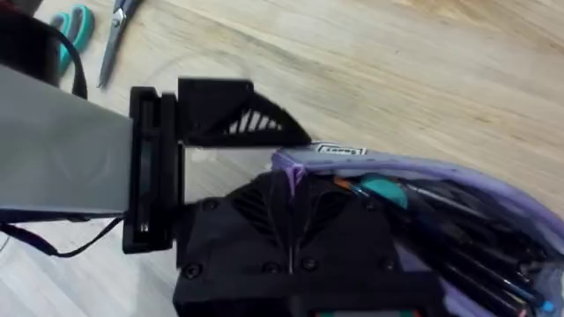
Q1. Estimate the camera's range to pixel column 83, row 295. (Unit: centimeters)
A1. Roughly 36.3 cm

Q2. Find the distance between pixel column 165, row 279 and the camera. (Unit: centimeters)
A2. Roughly 33.9 cm

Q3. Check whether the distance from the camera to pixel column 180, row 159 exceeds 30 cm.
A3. Nope

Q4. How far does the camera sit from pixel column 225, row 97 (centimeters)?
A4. Roughly 22.1 cm

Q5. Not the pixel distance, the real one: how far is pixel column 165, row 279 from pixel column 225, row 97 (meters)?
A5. Roughly 0.225 m

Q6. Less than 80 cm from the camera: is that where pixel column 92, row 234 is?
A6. Yep

